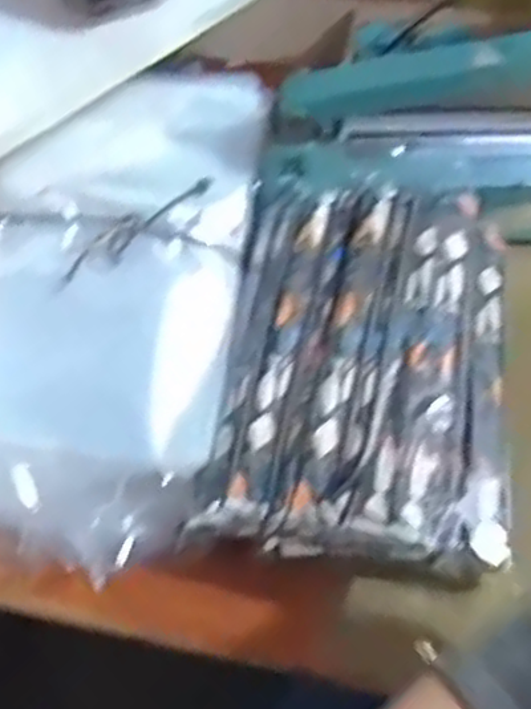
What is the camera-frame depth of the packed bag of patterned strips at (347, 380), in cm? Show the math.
Edges: (352, 187), (352, 559)
Actual size across the line of sight: about 23.3 cm
Apparent size = 559 - 187 = 372 px
Focal length: about 900 px
Distance = focal length * actual size / apparent size = 900 * 23.3 / 372 = 56.4 cm
